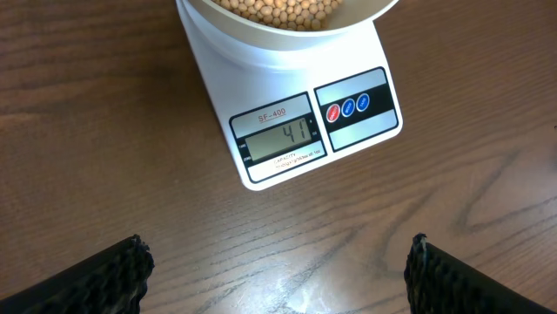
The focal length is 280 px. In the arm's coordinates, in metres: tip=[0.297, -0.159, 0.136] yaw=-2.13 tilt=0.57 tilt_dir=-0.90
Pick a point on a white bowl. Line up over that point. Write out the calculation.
White bowl: pixel (262, 36)
Spot straight below the gripper: (243, 211)
Gap right in the image: about 0.000 m
Gap up in the image: about 0.103 m
Image right, in the arm's axes = (cos(yaw), sin(yaw)) = (cos(-2.13), sin(-2.13)) = (-0.531, -0.848)
Image up, in the arm's axes = (-sin(yaw), cos(yaw)) = (0.848, -0.531)
Move = gap right * image right + gap up * image up = 0.000 * (-0.531, -0.848) + 0.103 * (0.848, -0.531) = (0.087, -0.055) m
Goal = tip + move = (0.297, -0.159) + (0.087, -0.055) = (0.384, -0.214) m
Distance to move = sqrt(0.087^2 + (-0.055)^2) = 0.103 m
Lined up to begin with (within 0.02 m)? 0.103 >= 0.02, so no
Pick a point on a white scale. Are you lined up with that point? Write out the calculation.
White scale: pixel (306, 112)
Spot straight below the gripper: (243, 211)
Gap right in the image: about 0.048 m
Gap up in the image: about 0.080 m
Image right, in the arm's axes = (cos(yaw), sin(yaw)) = (cos(-2.13), sin(-2.13)) = (-0.531, -0.848)
Image up, in the arm's axes = (-sin(yaw), cos(yaw)) = (0.848, -0.531)
Move = gap right * image right + gap up * image up = 0.048 * (-0.531, -0.848) + 0.080 * (0.848, -0.531) = (0.042, -0.083) m
Goal = tip + move = (0.297, -0.159) + (0.042, -0.083) = (0.339, -0.242) m
Distance to move = sqrt(0.042^2 + (-0.083)^2) = 0.093 m
Lined up (within 0.02 m)? 0.093 >= 0.02, so no
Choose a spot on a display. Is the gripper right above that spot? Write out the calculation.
Display: pixel (287, 135)
Spot straight below the gripper: (243, 211)
Gap right in the image: about 0.031 m
Gap up in the image: about 0.061 m
Image right, in the arm's axes = (cos(yaw), sin(yaw)) = (cos(-2.13), sin(-2.13)) = (-0.531, -0.848)
Image up, in the arm's axes = (-sin(yaw), cos(yaw)) = (0.848, -0.531)
Move = gap right * image right + gap up * image up = 0.031 * (-0.531, -0.848) + 0.061 * (0.848, -0.531) = (0.035, -0.059) m
Goal = tip + move = (0.297, -0.159) + (0.035, -0.059) = (0.332, -0.218) m
Distance to move = sqrt(0.035^2 + (-0.059)^2) = 0.069 m
Lined up (within 0.02 m)? 0.069 >= 0.02, so no
